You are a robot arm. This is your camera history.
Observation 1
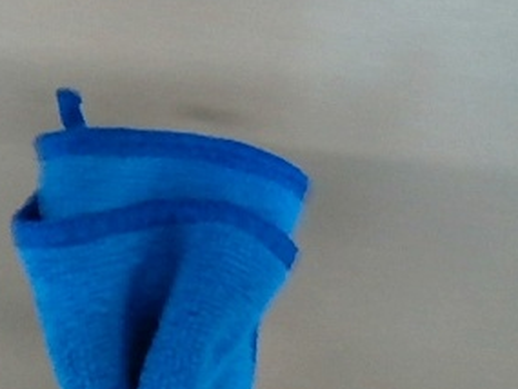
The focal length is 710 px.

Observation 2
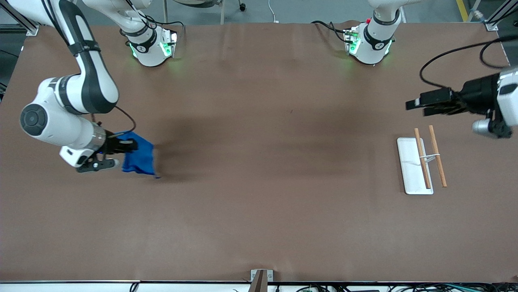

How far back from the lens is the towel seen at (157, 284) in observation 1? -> around 5.9 inches
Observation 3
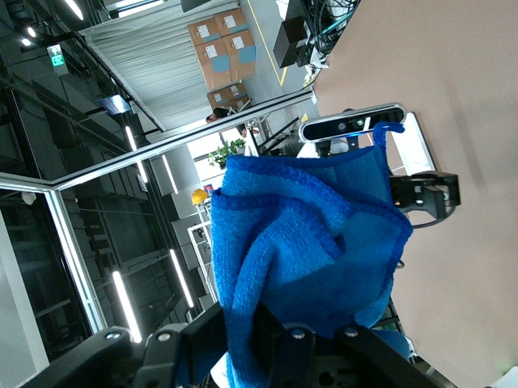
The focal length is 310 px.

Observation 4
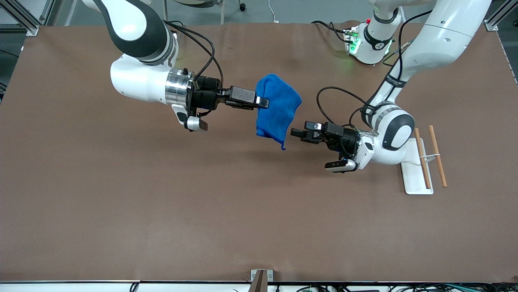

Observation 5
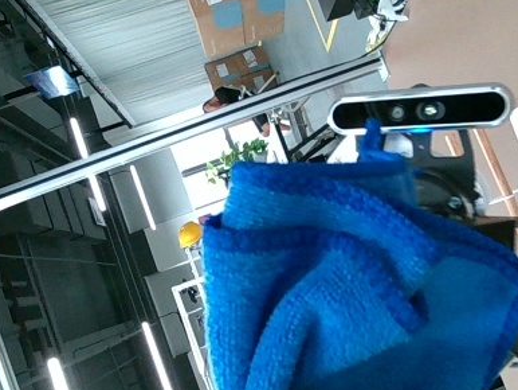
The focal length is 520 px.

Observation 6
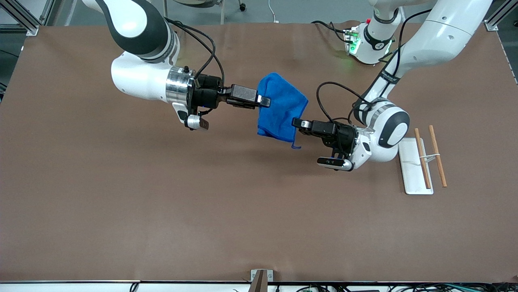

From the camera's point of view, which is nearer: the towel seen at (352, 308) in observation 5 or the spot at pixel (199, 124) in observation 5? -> the towel seen at (352, 308) in observation 5
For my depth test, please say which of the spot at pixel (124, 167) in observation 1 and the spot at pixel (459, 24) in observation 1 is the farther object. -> the spot at pixel (459, 24) in observation 1
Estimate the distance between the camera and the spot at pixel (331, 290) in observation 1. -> around 12.4 inches
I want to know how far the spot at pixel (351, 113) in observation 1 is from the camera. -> around 11.8 inches
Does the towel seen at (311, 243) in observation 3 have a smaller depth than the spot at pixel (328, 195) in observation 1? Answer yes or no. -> yes
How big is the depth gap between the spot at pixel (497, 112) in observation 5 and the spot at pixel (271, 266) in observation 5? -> around 6.4 inches
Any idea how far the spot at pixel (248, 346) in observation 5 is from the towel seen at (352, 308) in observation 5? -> around 1.1 inches
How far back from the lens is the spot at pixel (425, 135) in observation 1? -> around 11.8 inches
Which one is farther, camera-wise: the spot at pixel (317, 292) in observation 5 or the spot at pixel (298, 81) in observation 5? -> the spot at pixel (298, 81) in observation 5
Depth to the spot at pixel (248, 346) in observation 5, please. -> around 4.9 inches
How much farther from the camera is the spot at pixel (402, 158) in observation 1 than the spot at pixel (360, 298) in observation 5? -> 7.2 inches
